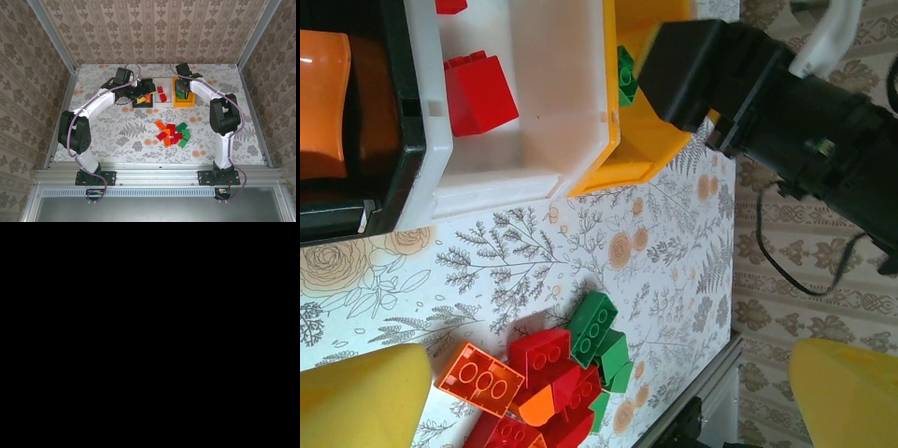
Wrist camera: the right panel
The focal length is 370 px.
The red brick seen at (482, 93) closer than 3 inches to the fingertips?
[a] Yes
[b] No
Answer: b
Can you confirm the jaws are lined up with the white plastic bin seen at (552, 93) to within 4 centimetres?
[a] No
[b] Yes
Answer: a
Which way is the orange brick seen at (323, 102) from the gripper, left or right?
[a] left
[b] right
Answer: a
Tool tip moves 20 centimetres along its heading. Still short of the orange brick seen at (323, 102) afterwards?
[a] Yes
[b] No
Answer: b
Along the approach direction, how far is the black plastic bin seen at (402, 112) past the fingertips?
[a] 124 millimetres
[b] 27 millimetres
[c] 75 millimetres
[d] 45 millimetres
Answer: c
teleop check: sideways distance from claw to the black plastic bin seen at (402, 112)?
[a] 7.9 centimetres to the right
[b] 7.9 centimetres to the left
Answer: b
